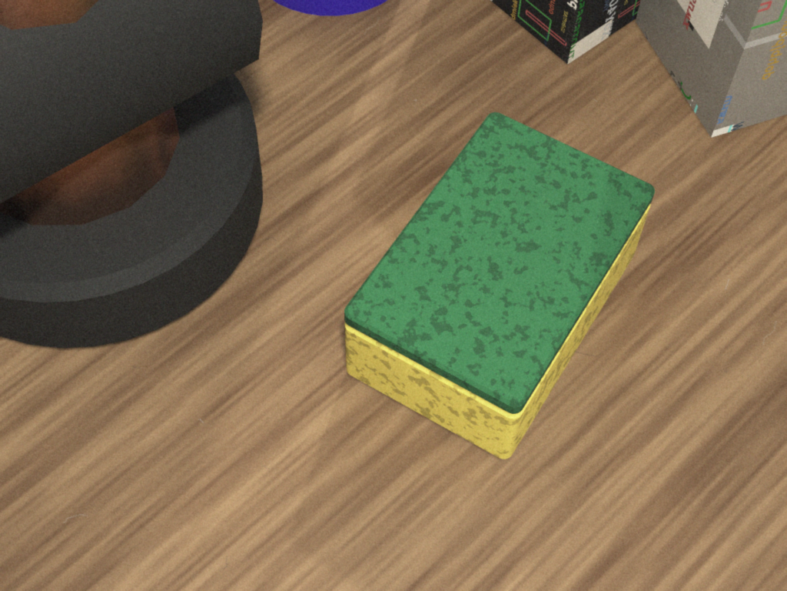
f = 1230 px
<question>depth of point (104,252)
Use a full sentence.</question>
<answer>From the viewpoint of this photo, point (104,252) is 0.360 metres away.</answer>
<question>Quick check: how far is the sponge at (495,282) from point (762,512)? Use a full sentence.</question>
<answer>A string stretched from the sponge at (495,282) to point (762,512) would measure 0.103 metres.</answer>
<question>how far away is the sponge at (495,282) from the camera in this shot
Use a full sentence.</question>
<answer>Seen from the camera, the sponge at (495,282) lies at a depth of 0.353 metres.</answer>
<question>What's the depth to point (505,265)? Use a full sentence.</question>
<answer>Point (505,265) lies at roughly 0.357 metres from the camera.</answer>
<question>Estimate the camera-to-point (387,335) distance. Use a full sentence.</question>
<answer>In camera coordinates, point (387,335) has a depth of 0.344 metres.</answer>
